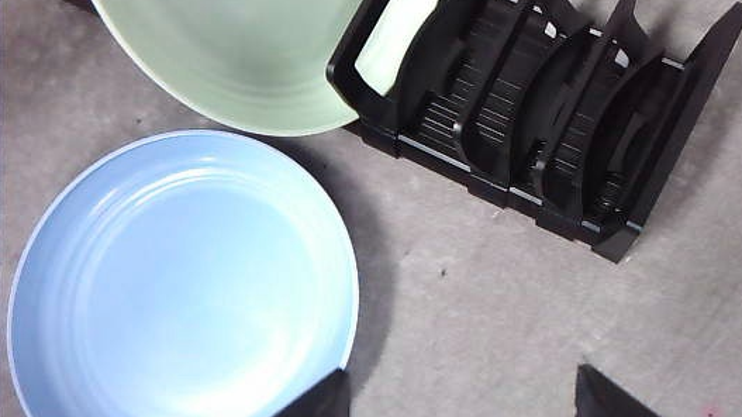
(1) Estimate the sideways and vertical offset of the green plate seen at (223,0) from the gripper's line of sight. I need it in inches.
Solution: 4.6 to the left, 2.6 up
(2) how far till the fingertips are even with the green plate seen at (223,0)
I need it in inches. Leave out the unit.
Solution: 9.2
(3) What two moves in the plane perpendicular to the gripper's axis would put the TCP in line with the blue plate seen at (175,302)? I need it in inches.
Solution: 6.4 to the left, 3.8 down
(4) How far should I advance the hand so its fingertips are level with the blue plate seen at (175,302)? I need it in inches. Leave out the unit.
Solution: 8.8
